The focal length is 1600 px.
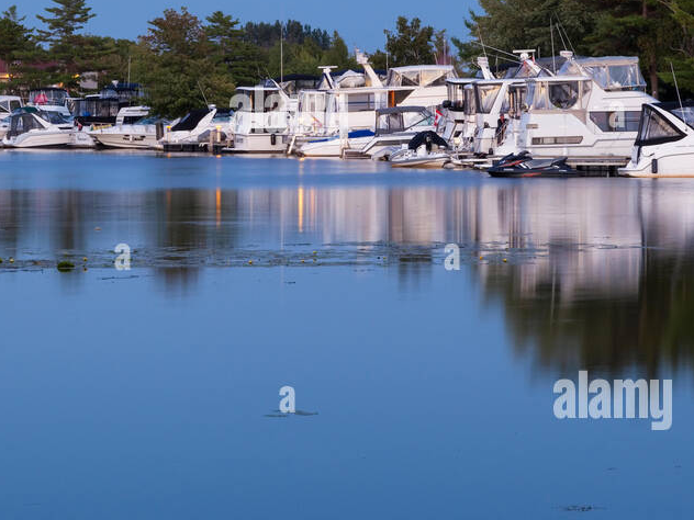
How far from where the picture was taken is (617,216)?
3073 centimetres

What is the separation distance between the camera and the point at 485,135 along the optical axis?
188 ft

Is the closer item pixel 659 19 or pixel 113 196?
pixel 113 196

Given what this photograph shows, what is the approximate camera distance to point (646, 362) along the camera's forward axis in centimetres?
1337

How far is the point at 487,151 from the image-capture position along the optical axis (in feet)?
186

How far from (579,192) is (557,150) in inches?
467

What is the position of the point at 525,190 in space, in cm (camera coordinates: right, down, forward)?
(462, -181, 4160)

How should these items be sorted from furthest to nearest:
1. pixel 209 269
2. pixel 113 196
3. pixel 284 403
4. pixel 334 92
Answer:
pixel 334 92, pixel 113 196, pixel 209 269, pixel 284 403

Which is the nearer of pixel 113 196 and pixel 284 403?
pixel 284 403

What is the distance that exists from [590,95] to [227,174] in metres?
12.3

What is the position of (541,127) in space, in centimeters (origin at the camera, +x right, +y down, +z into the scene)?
(632, -430, 5195)

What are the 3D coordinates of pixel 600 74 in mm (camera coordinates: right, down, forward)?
(8602, -6330, 54385)

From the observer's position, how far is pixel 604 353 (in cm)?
1382

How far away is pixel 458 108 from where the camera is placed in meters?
66.3

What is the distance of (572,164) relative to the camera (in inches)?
2031

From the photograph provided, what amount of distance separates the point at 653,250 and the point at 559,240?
7.01 feet

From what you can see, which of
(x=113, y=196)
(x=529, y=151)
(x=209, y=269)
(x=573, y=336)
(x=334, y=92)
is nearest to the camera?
(x=573, y=336)

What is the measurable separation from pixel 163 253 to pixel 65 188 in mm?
20893

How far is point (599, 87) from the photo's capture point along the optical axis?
174 feet

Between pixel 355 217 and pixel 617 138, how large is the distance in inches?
910

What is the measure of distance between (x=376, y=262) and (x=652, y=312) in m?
6.14

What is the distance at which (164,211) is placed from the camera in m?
33.0

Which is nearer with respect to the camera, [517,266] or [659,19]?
[517,266]
